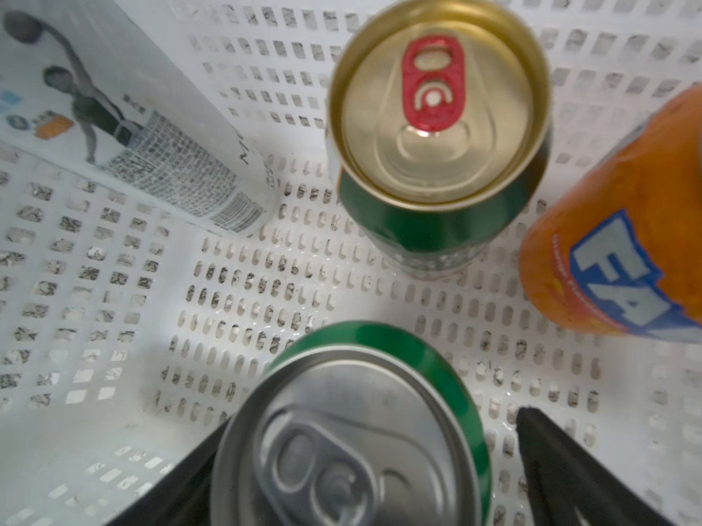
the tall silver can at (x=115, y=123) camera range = 3.9 in
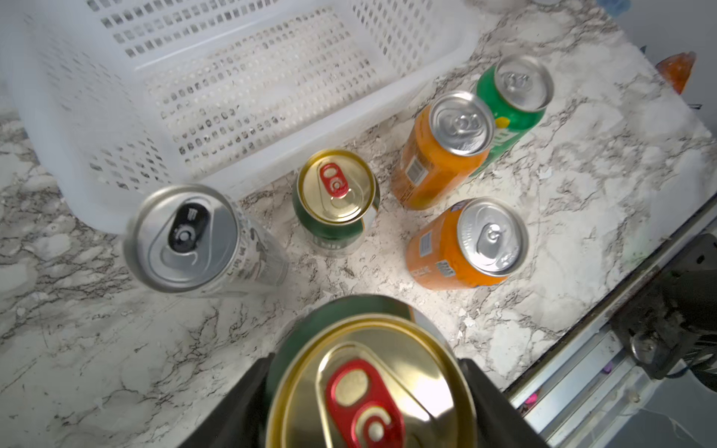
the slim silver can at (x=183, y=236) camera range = 5.1 in
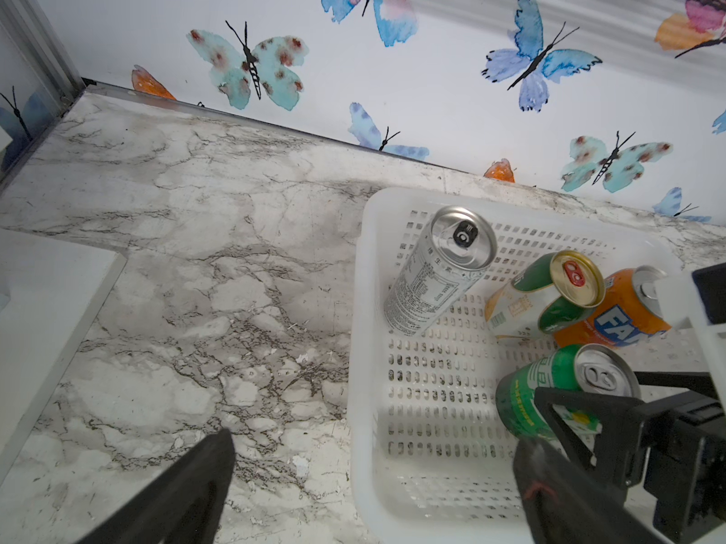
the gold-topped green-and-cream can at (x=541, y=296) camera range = 10.7 in
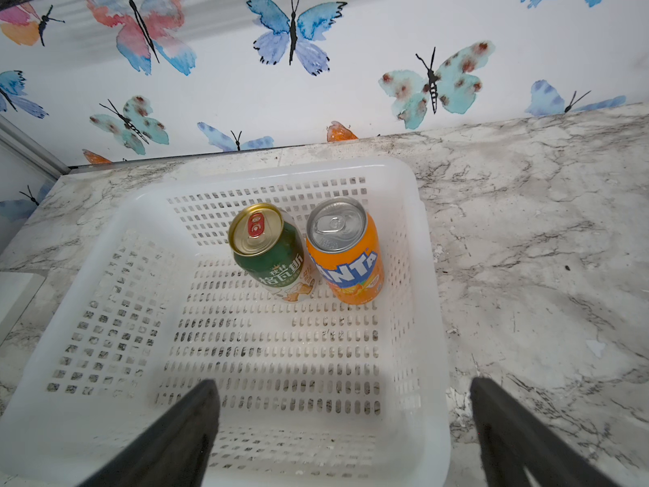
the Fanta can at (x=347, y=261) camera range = 8.8 in
